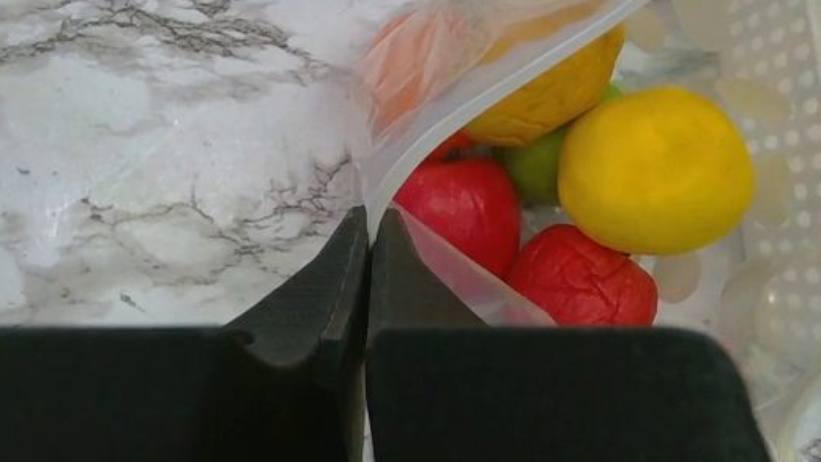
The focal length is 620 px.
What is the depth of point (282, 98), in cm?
34.1
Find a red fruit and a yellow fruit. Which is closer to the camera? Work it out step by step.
Red fruit: pixel (464, 199), depth ≈ 26.3 cm
Yellow fruit: pixel (656, 163), depth ≈ 23.3 cm
Compare the depths: 23.3 < 26.3
Closer: yellow fruit
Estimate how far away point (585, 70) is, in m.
0.240
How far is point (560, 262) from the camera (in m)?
0.256
